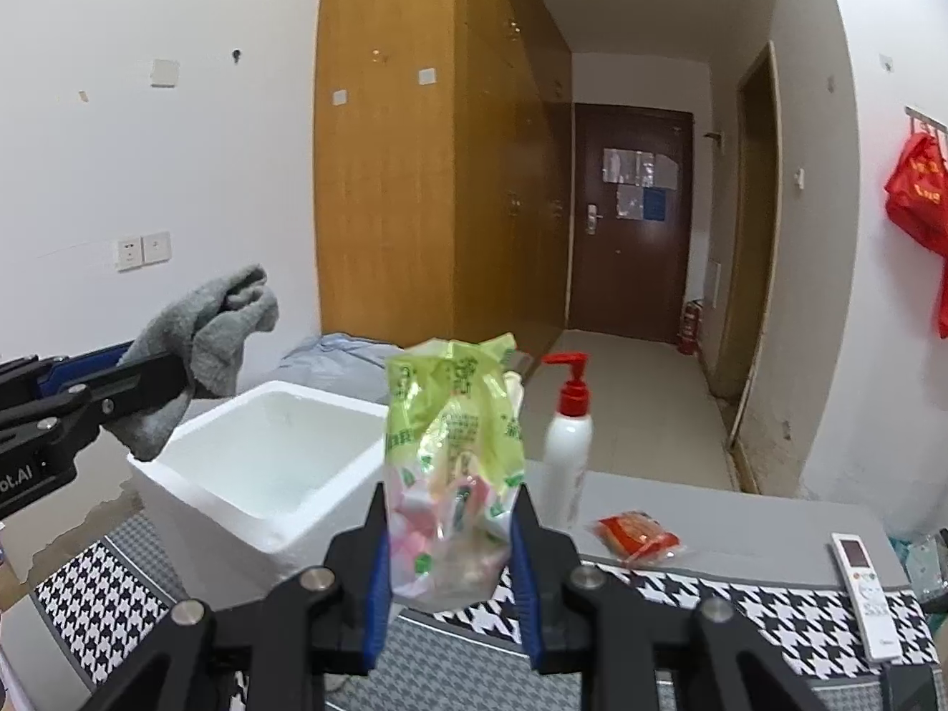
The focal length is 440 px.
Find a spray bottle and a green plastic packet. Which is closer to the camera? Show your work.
Spray bottle: pixel (571, 429), depth ~ 35.6 cm
Green plastic packet: pixel (455, 458), depth ~ 10.6 cm
Compare the depths: 10.6 < 35.6
Closer to the camera: green plastic packet
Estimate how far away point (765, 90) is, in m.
1.45
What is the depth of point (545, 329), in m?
3.05
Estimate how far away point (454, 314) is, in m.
1.49
